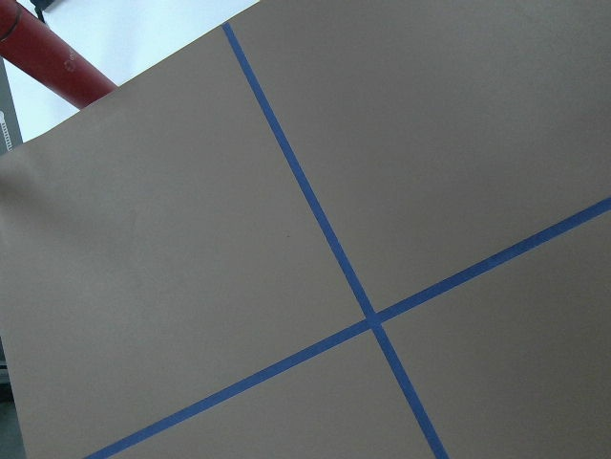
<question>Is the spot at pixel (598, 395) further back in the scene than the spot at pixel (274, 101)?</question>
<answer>No</answer>
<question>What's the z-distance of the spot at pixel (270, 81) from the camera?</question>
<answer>Roughly 19.9 in</answer>
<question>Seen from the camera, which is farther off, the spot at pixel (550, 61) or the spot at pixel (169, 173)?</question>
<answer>The spot at pixel (169, 173)</answer>
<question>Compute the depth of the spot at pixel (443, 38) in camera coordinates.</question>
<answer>Roughly 18.3 in</answer>
